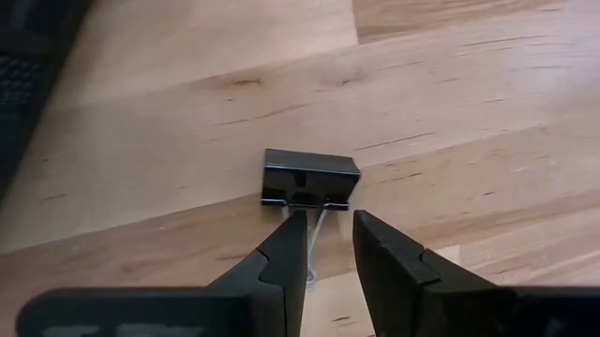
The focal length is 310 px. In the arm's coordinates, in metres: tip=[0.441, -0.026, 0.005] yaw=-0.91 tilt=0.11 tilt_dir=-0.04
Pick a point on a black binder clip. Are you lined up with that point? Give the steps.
Black binder clip: pixel (309, 178)
Going straight down, the gripper lands at: (333, 215)
Error right in the picture ~ -0.009 m
Error up in the picture ~ 0.016 m
Picture right, in the arm's axes = (cos(yaw), sin(yaw)) = (cos(-0.91), sin(-0.91)) = (0.614, -0.790)
Picture up, in the arm's axes = (-sin(yaw), cos(yaw)) = (0.790, 0.614)
Move = error right * picture right + error up * picture up = -0.009 * (0.614, -0.790) + 0.016 * (0.790, 0.614) = (0.007, 0.017) m
Target = tip + move = (0.441, -0.026) + (0.007, 0.017) = (0.448, -0.009) m
Distance to move = sqrt(0.007**2 + 0.017**2) = 0.018 m
Lined up (within 0.02 m)? 0.018 < 0.02, so yes
